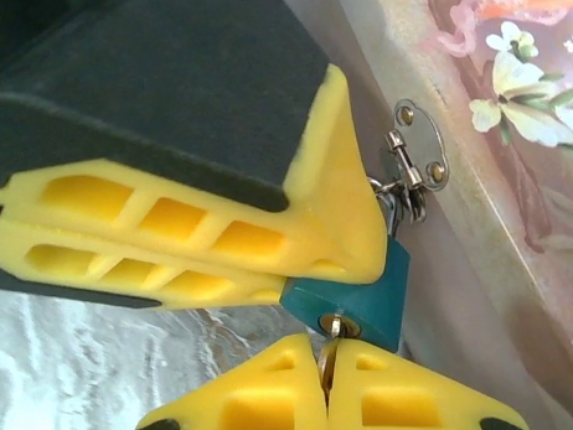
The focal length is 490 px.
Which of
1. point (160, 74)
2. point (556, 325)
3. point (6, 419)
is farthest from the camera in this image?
point (6, 419)

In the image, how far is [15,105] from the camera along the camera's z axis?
2.09 inches

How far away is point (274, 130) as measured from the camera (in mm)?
71

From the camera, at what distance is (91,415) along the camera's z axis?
0.485ft

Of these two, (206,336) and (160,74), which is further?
(206,336)

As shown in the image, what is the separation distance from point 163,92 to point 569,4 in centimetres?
11.2

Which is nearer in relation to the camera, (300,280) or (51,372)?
(300,280)

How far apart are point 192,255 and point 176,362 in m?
0.09

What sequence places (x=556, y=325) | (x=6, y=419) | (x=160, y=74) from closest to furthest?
(x=160, y=74)
(x=556, y=325)
(x=6, y=419)

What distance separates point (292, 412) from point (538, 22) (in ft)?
0.35

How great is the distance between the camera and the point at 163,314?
160mm

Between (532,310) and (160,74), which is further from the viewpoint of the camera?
(532,310)

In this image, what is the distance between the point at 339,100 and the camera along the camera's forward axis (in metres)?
0.08

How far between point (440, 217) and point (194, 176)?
7.0 centimetres

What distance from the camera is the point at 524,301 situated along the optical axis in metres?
0.09

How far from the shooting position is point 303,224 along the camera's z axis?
7.4 cm

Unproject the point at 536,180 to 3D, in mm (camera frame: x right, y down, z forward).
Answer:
(51, -7, 95)

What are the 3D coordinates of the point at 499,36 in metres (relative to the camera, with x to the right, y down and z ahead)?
(0.051, -0.043, 0.111)

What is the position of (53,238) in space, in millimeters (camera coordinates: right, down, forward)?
(-34, 3, 75)

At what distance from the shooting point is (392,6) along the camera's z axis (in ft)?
0.37

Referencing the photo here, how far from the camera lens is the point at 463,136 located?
3.87 inches
